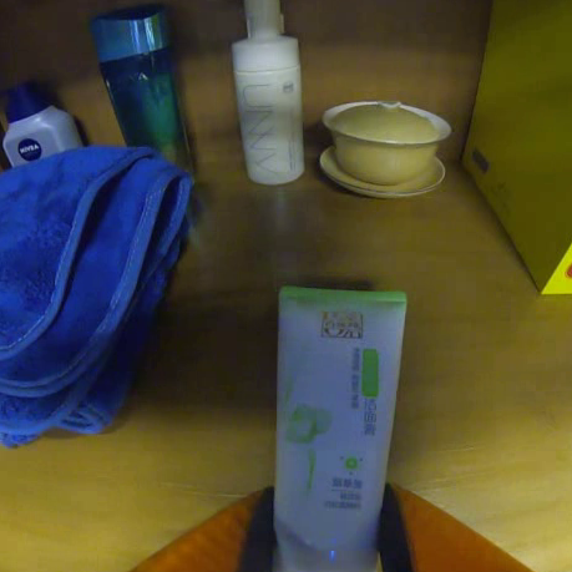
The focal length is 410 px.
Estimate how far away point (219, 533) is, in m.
0.106
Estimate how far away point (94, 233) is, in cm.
15.3
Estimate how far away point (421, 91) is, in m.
0.252
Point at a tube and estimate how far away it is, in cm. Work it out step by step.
Location: (335, 434)
Opposite edges: (277, 448), (388, 455)
Size in the image = sqrt((388 - 277)**2 + (455 - 448)**2) = 111 px
Actual size ~ 3.4 cm
Depth = focal length * actual size / size in the image = 410 * 3.4 / 111 = 12.6 cm
